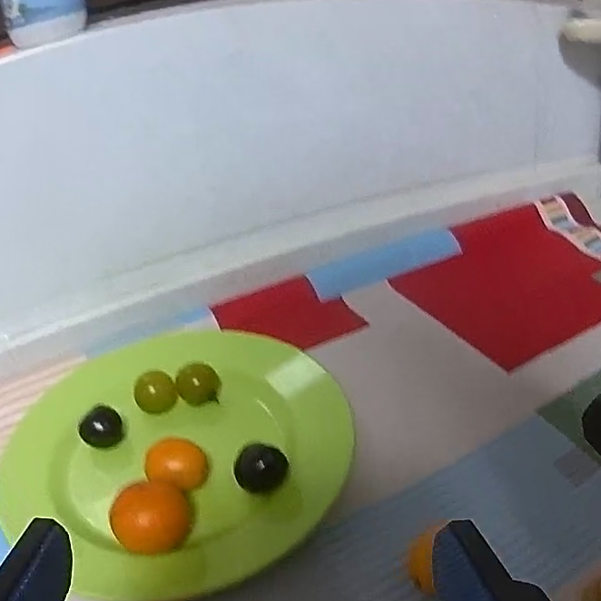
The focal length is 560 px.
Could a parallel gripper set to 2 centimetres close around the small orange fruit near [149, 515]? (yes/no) No.
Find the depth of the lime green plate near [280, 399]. Around 35.1 centimetres.
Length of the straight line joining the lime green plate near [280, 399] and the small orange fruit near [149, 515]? Around 12.4 centimetres.
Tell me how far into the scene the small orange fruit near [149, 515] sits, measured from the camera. Around 26.2 centimetres.
